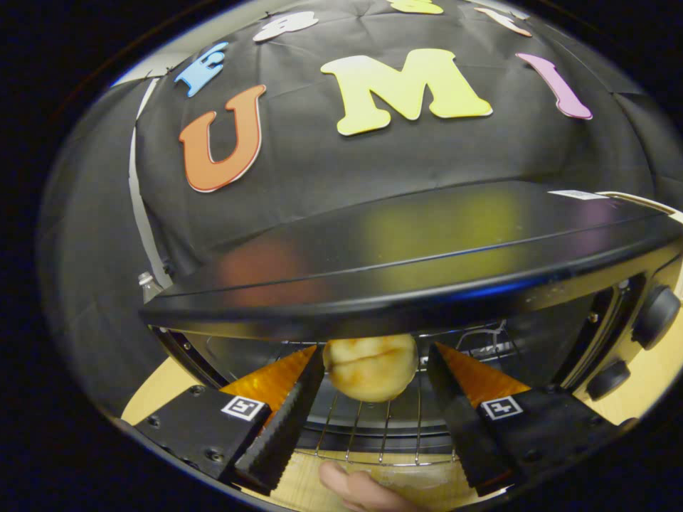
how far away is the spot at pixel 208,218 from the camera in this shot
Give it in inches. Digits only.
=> 21.6
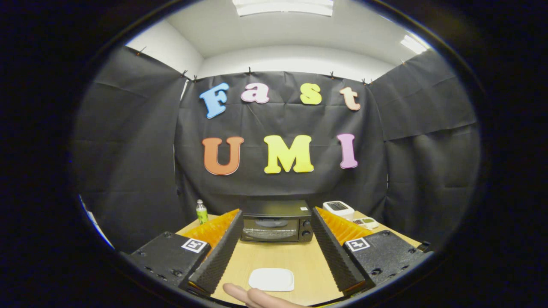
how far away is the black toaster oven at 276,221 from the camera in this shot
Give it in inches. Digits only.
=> 20.5
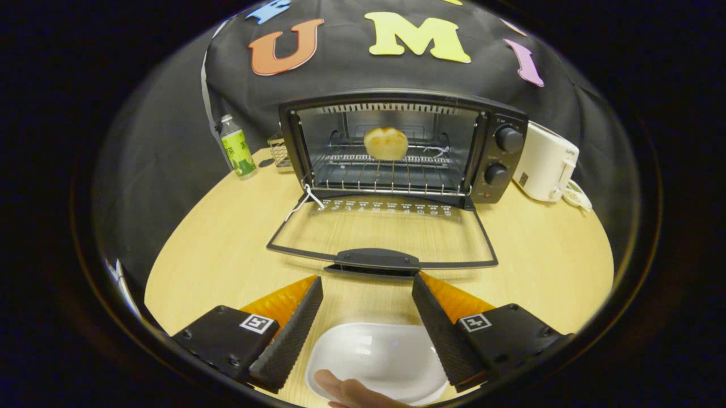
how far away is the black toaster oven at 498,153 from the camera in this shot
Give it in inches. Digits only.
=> 7.2
